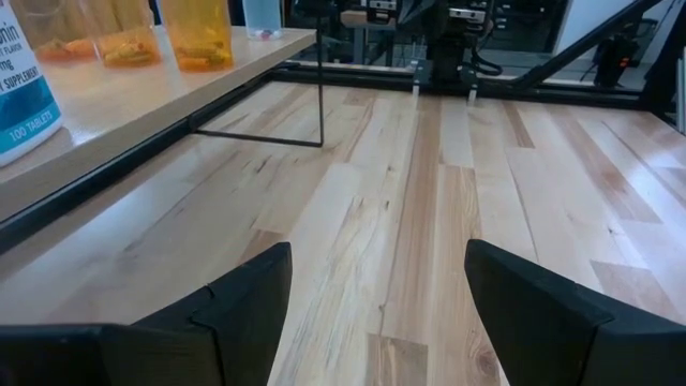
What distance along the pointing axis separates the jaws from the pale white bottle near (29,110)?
Estimated 3.4 cm.
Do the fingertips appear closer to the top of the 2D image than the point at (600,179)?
No.
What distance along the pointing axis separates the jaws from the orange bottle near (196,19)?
Estimated 17.6 cm.
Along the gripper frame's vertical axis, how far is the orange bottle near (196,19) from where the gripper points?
It's 9.0 cm up.
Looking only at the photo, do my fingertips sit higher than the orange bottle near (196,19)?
No.
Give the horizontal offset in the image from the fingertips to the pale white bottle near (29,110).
12.8 cm left, approximately.
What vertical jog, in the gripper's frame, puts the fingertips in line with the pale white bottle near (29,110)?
Move 4.2 cm up.
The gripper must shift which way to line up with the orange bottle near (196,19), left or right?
The answer is left.
